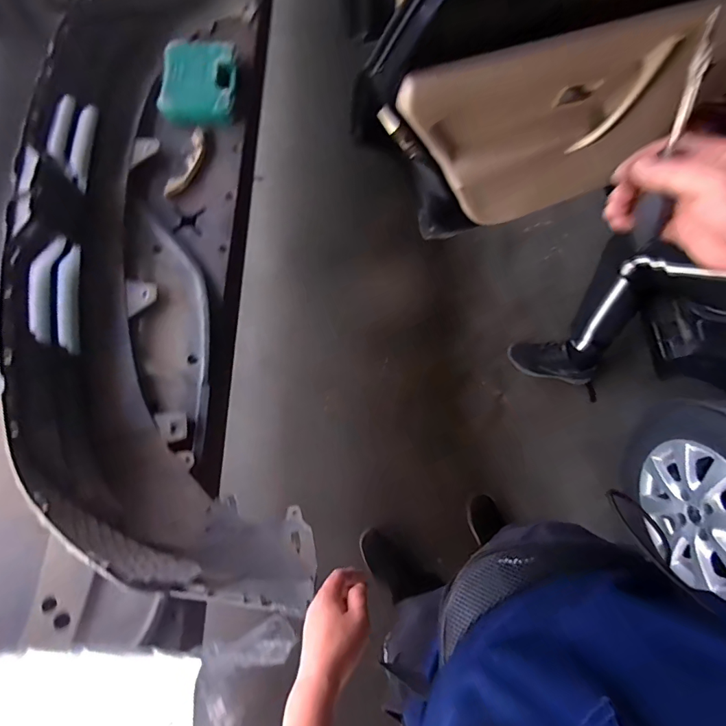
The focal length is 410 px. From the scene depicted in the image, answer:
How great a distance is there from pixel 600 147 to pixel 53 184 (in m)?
1.29

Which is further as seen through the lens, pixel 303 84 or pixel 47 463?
pixel 303 84

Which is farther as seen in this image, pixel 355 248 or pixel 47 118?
pixel 355 248

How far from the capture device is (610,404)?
1.39 m

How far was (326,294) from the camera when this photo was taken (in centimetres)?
157.0

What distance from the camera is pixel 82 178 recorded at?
1016 millimetres

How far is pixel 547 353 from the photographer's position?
55.65 inches

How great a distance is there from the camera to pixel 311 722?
39.9 cm

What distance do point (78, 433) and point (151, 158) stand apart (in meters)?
0.74

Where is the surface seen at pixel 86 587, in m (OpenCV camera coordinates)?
(-0.526, 0.425, 0.784)

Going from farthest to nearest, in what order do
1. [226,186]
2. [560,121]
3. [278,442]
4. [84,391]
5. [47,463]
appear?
1. [278,442]
2. [226,186]
3. [560,121]
4. [84,391]
5. [47,463]

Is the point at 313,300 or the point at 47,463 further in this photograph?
the point at 313,300

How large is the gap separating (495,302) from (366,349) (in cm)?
49.8

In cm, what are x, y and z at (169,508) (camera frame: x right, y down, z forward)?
(-36.3, 27.2, 77.3)

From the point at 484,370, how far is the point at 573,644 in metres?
1.27

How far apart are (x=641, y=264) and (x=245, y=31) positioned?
4.592ft

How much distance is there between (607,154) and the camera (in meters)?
1.00

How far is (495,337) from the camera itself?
1.48 m

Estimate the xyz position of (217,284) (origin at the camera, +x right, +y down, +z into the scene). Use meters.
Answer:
(-0.347, -0.187, 0.983)

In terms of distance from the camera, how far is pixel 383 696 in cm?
55.3

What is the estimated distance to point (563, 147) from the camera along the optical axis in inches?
41.22

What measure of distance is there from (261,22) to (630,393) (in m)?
1.76

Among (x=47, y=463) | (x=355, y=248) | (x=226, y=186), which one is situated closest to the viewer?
(x=47, y=463)
